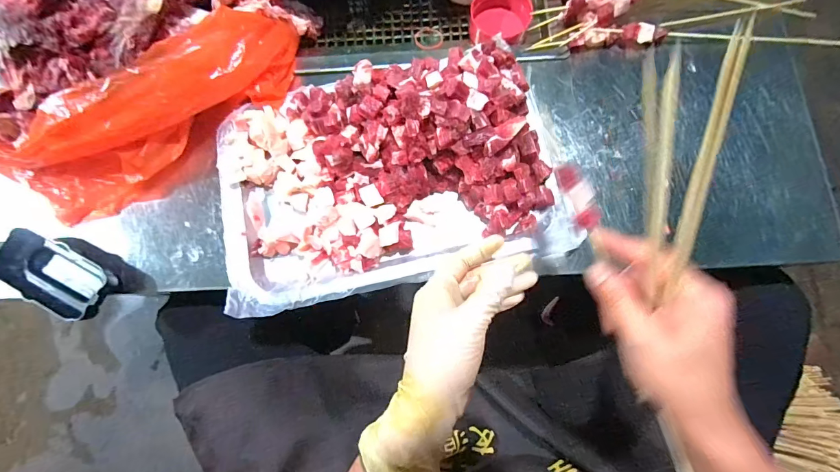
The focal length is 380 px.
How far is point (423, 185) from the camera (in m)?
0.31
